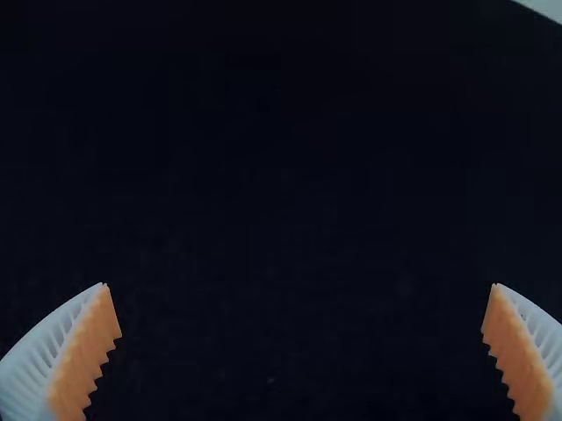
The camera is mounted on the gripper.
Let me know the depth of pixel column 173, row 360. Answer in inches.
9.3
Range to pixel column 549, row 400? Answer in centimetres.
8.6
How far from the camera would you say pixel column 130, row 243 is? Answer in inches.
10.4
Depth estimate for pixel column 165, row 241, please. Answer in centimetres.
27.0
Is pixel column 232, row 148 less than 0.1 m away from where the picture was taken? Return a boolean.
False
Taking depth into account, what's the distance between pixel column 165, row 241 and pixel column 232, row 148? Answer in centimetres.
8.3
